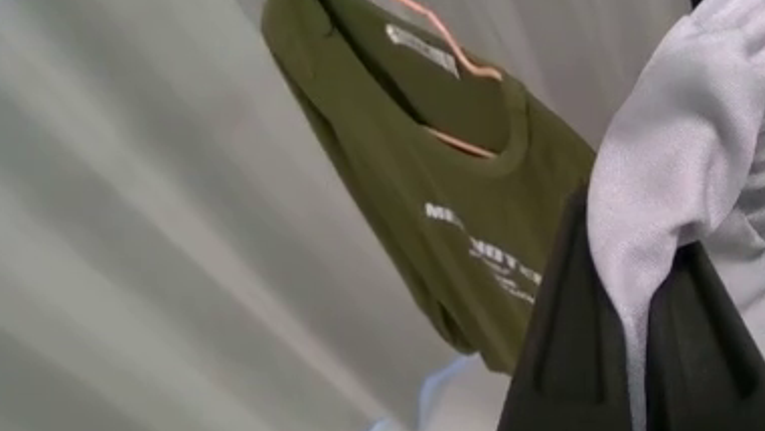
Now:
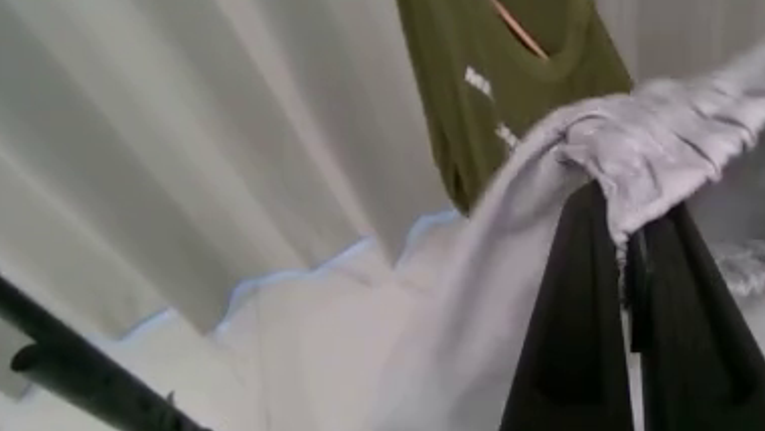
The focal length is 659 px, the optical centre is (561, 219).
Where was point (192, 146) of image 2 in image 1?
[183, 386]
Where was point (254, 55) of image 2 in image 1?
[221, 277]
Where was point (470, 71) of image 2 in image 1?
[429, 207]
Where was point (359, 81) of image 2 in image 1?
[326, 267]
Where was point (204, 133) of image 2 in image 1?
[192, 370]
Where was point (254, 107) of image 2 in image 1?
[234, 327]
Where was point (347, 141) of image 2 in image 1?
[332, 329]
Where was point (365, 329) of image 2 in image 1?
out of view
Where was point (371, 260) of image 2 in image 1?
out of view
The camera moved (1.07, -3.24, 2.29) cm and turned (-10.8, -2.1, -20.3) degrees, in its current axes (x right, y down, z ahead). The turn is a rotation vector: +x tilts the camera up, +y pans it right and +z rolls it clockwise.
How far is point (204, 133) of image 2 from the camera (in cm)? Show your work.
Same point in image 1: (192, 370)
Lens distortion: small
With the camera's turn undone = (192, 370) rotated by (10.8, 2.1, 20.3) degrees = (218, 116)
Disparity in y = 116 - 133 = -17 px
Pixels from centre = 116 - 219 = -103 px
Depth = (focal length * move down - pixels from centre * move ahead) / disparity = (659 * (-3.24) - (-103) * 2.29) / (-17) = (-2135.16 - (-235.87)) / (-17) = -1899.29 / (-17) = 111.7 cm
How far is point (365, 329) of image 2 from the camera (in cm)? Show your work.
Same point in image 1: out of view, so can't triangulate
Depth ≈ 135.2 cm
